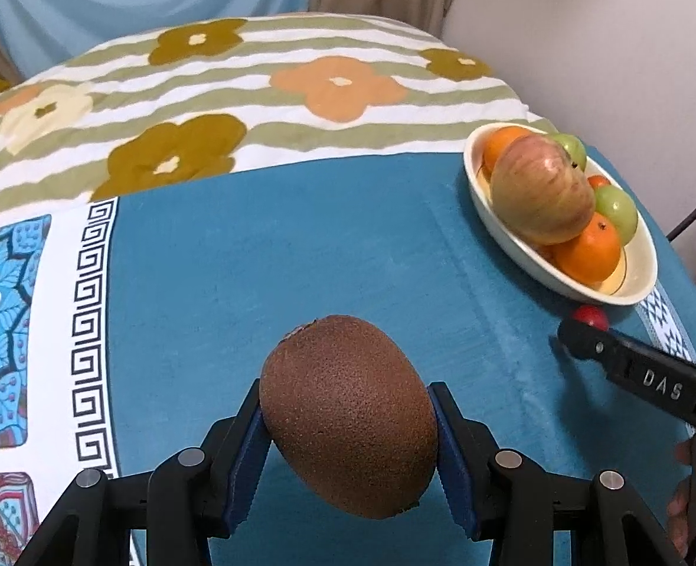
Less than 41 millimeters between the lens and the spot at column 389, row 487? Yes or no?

No

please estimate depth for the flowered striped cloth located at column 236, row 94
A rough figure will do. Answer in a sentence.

The distance from the camera to the flowered striped cloth located at column 236, row 94 is 628 millimeters.

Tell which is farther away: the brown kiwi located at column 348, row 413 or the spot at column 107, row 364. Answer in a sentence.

Of the brown kiwi located at column 348, row 413 and the spot at column 107, row 364, the one farther from the camera is the spot at column 107, row 364.

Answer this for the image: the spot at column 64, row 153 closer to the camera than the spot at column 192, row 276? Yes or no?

No

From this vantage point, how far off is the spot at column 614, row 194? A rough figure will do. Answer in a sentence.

In this image, the depth of the spot at column 614, row 194 is roughly 236 millimeters.

